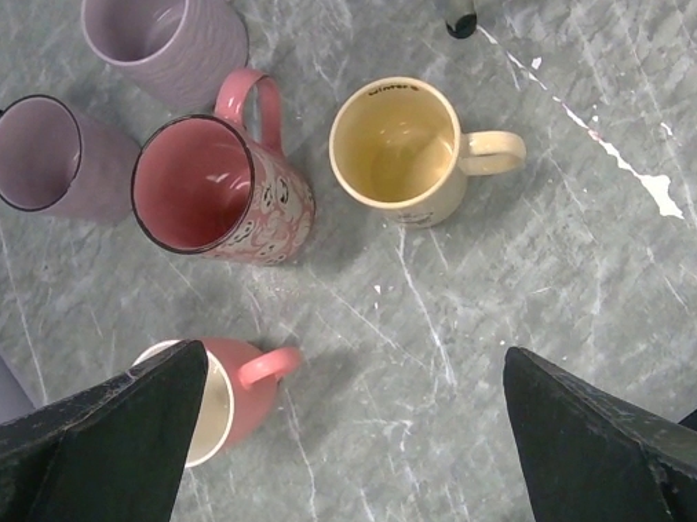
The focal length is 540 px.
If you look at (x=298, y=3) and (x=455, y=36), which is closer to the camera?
(x=455, y=36)

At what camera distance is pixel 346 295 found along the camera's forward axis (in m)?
0.43

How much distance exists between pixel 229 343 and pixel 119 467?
0.30 metres

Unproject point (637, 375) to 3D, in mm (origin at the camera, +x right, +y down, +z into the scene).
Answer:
(201, 80, 368)

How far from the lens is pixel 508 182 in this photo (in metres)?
0.40

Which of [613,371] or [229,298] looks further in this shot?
[229,298]

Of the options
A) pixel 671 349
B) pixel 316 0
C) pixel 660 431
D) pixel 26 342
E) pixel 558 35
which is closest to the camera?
pixel 660 431

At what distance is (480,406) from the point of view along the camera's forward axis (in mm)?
394

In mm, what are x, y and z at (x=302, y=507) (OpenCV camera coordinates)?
(-37, 198, 424)

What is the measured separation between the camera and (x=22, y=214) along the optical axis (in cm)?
51.7

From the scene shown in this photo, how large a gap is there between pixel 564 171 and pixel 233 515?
1.238 ft

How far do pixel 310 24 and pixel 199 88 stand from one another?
107 millimetres

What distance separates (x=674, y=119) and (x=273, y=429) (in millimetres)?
378

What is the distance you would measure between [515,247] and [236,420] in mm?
231

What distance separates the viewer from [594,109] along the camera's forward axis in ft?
1.27

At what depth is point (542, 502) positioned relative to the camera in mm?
117

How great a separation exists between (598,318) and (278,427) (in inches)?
10.18

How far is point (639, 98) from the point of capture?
1.250 ft

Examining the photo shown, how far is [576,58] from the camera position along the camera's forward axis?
0.40 metres

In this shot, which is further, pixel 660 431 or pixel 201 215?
pixel 201 215

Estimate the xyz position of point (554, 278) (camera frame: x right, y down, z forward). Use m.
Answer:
(0.149, 0.013, 0.387)

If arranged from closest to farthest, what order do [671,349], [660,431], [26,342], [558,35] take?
[660,431], [671,349], [558,35], [26,342]

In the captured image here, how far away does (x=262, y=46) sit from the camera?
0.46m
